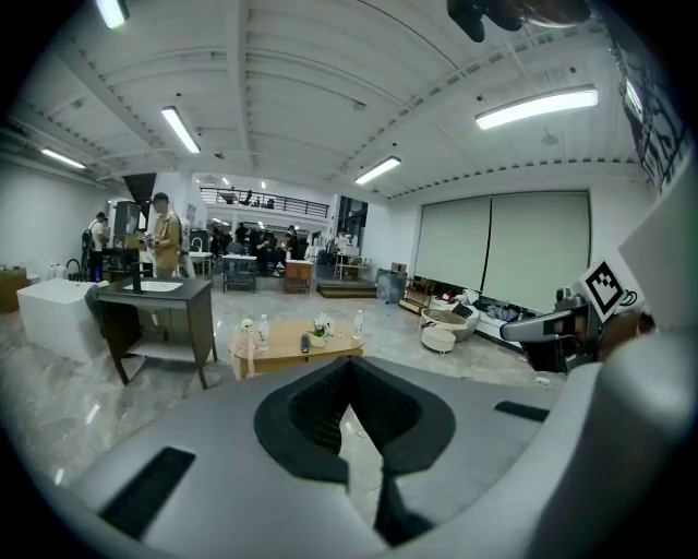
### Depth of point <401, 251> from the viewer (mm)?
Around 4298 mm.

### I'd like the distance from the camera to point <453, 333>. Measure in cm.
205.2 cm from the camera.

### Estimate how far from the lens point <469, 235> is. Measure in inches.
110.9 in from the camera.

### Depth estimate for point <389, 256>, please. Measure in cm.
It's roughly 471.8 cm from the lens.

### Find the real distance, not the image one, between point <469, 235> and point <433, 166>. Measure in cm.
I'd say 151.1 cm.

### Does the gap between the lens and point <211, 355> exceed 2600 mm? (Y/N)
N

